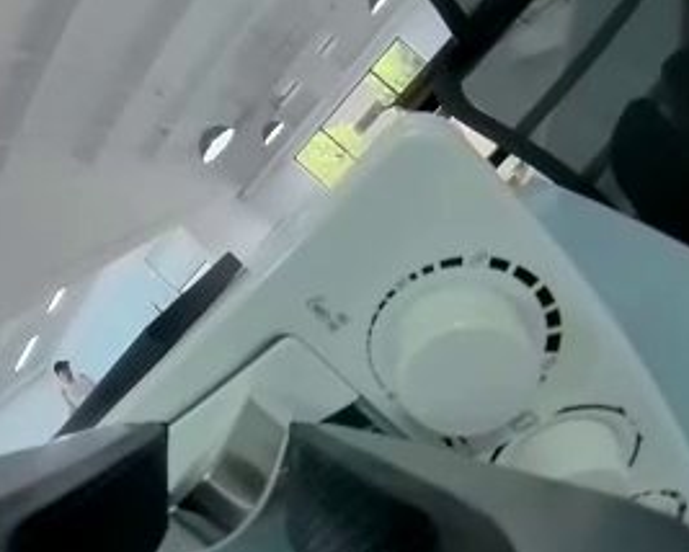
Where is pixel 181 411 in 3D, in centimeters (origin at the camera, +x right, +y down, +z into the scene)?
(-5.4, 4.9, 12.5)

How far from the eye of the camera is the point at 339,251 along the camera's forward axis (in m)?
0.104

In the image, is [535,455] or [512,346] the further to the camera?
[535,455]

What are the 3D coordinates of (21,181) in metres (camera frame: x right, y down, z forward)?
(-3.359, -0.966, 3.092)

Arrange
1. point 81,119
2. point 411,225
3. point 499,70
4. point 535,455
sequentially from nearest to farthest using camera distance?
point 411,225, point 535,455, point 499,70, point 81,119

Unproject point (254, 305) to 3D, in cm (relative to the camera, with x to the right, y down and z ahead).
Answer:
(-2.6, 0.9, 11.3)

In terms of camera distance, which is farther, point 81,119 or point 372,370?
point 81,119

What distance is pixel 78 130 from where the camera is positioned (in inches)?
130.55

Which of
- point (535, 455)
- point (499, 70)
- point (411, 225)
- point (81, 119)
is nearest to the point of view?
point (411, 225)

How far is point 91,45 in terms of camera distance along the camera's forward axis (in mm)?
2675

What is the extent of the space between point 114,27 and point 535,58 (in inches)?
148.83

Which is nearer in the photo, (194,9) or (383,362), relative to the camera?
(383,362)

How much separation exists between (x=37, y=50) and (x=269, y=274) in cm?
374.7

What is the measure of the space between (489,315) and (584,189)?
2.044 feet

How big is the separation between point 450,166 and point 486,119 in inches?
24.16

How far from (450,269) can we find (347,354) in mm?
38

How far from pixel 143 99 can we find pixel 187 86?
0.673m

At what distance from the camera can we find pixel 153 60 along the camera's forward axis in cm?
348.9

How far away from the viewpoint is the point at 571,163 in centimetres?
60.0

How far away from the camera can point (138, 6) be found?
9.130ft

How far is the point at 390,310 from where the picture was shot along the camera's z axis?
0.108 m

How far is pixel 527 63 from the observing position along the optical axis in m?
0.584

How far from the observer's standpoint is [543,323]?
0.106 metres
